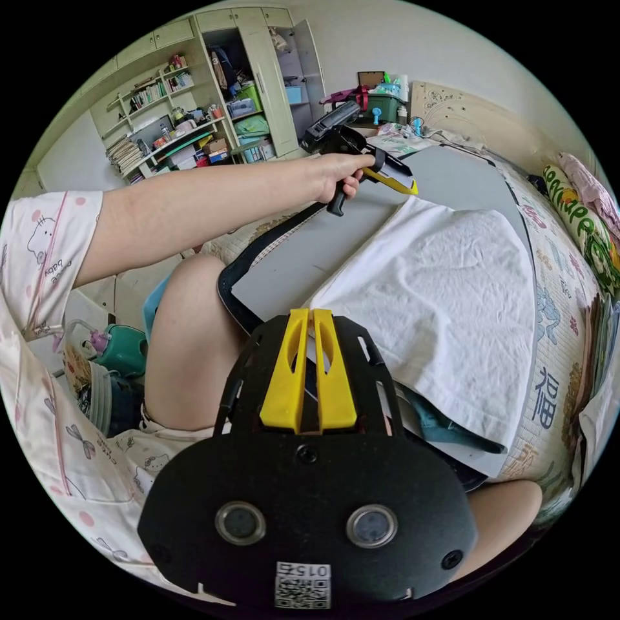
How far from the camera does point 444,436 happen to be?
0.169 metres

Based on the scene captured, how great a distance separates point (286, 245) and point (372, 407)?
35.2 cm

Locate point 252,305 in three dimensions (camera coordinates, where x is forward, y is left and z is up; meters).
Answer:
(0.297, 0.098, 0.020)

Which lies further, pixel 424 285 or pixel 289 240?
pixel 289 240

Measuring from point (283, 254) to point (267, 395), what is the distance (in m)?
0.319

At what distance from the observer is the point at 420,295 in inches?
9.61

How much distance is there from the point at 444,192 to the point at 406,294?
0.453 metres

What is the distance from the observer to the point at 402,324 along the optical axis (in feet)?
0.763

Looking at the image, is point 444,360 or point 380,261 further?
point 380,261

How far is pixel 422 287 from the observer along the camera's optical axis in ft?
0.817

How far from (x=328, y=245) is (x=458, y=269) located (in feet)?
0.806

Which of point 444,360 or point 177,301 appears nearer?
point 444,360

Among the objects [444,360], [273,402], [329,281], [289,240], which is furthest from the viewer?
[289,240]

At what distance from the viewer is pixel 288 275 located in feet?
1.031

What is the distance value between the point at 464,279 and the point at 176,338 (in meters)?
0.519

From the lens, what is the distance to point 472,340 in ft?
0.653

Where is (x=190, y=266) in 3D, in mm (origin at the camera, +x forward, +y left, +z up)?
(321, 247, 105)

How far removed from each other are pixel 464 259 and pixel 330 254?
25.4 centimetres

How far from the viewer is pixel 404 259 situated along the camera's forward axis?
0.278 m

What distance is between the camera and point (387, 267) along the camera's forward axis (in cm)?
27.9

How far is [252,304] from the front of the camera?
0.298m

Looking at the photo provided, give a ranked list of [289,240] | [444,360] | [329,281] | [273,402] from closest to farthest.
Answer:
[273,402]
[444,360]
[329,281]
[289,240]

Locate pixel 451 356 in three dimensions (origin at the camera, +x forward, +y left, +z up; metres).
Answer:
(0.196, -0.186, -0.052)
